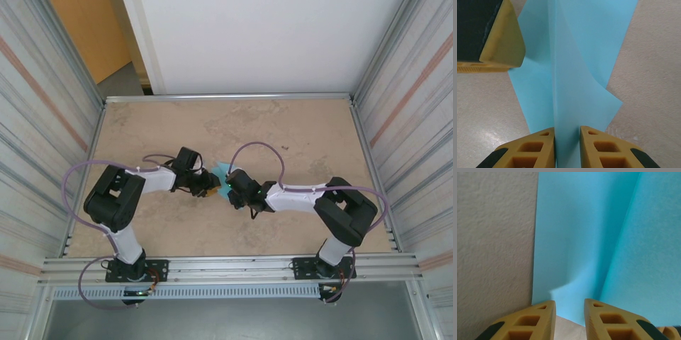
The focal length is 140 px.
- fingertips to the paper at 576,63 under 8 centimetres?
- Yes
